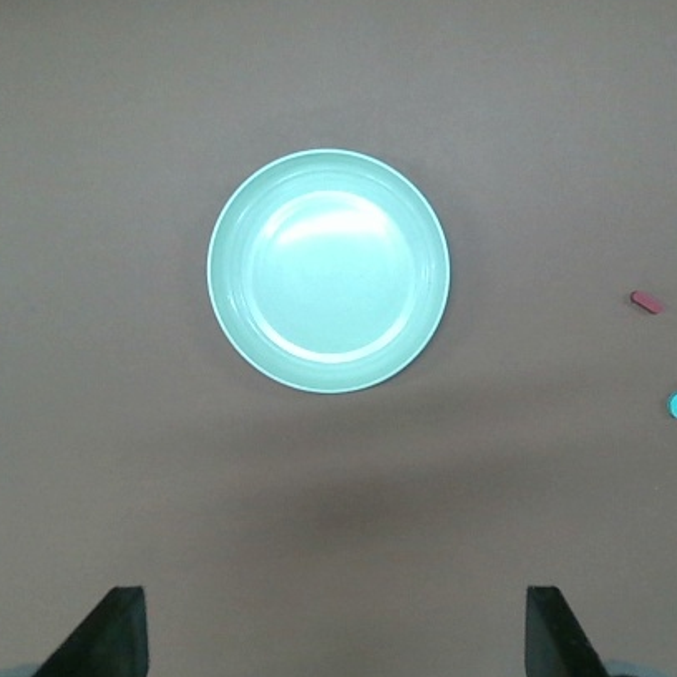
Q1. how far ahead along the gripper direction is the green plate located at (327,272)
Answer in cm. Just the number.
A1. 39

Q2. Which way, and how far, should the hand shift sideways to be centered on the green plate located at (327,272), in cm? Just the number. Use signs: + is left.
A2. +3

